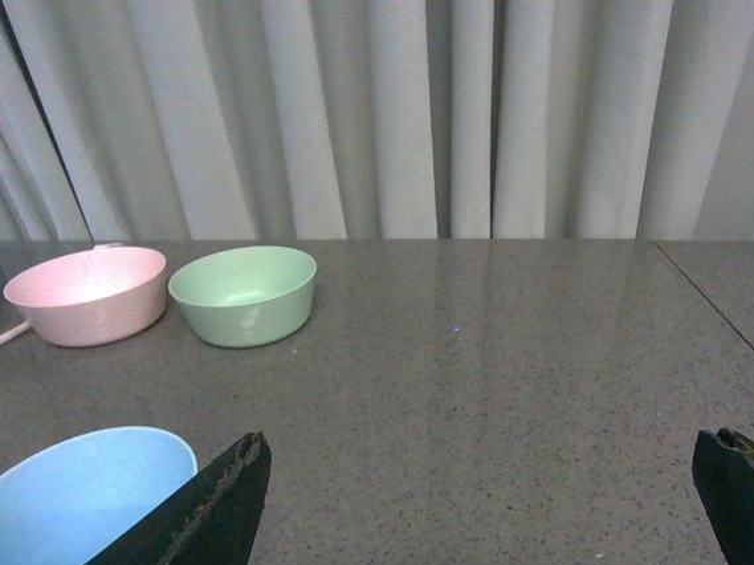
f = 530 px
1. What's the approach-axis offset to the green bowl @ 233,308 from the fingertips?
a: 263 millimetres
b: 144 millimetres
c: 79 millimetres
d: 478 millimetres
a
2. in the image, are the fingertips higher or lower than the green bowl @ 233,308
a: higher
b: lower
b
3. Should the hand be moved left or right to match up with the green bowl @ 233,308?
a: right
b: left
b
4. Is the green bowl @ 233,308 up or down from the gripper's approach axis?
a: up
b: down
b
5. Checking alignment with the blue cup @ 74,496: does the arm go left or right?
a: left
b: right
a
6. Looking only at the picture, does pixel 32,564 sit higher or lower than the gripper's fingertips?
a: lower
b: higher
a
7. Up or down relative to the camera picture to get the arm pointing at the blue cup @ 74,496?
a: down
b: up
a
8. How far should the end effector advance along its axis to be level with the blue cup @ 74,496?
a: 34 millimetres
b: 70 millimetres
b
